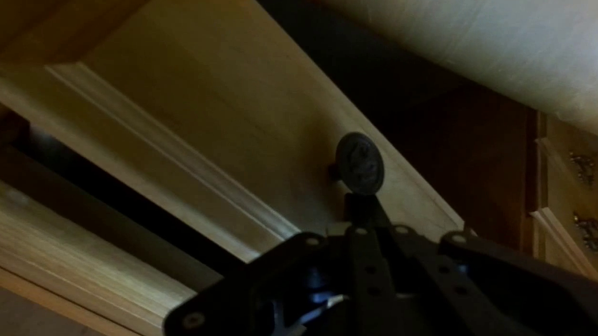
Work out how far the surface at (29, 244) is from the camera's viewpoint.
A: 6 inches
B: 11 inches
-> A: 6 inches
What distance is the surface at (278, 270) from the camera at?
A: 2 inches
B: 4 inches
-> B: 4 inches
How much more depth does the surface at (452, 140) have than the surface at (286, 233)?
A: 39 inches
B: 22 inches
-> B: 22 inches
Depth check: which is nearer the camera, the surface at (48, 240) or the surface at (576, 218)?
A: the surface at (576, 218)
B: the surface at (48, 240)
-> B: the surface at (48, 240)
